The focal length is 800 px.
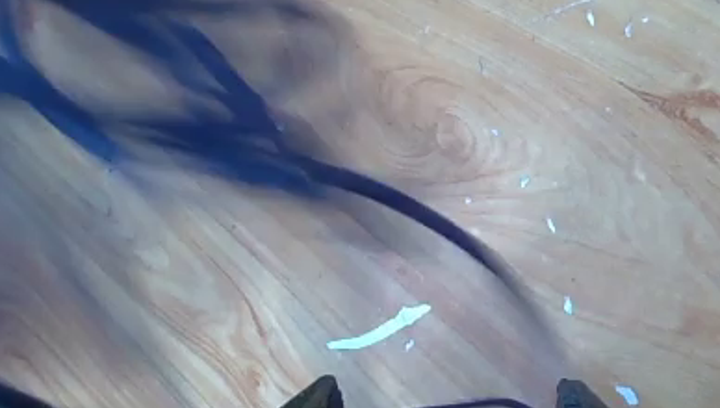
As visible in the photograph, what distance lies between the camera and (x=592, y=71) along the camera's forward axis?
0.202m

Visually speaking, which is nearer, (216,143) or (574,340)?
(574,340)

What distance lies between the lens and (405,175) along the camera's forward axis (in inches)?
8.92

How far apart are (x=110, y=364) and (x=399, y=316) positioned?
0.112m

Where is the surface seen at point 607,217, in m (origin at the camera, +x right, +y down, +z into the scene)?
(0.061, 0.003, 0.191)

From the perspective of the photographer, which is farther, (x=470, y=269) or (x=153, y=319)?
(x=153, y=319)

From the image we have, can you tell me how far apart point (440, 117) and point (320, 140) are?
0.133 feet

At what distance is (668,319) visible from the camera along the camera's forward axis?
0.177 meters

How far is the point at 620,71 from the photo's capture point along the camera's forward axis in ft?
0.649

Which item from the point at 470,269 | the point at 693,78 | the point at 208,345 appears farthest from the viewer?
the point at 208,345

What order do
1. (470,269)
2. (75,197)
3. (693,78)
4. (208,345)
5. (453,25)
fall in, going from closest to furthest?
(693,78) < (470,269) < (453,25) < (208,345) < (75,197)

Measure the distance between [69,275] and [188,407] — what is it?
7.4 cm

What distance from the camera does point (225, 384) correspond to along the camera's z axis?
24.6 centimetres

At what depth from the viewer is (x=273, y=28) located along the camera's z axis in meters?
0.267

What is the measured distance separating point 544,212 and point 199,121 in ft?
0.417

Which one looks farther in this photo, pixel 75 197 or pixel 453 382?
pixel 75 197

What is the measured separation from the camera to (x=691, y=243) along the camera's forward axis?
0.584 feet

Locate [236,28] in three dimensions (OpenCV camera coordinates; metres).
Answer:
(-0.038, -0.056, 0.276)

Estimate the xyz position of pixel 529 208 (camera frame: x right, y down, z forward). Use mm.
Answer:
(44, 1, 203)

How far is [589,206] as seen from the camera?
0.637 feet

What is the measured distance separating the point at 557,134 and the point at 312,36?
0.090 metres

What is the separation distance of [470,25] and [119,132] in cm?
13.6

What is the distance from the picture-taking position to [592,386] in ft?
0.601
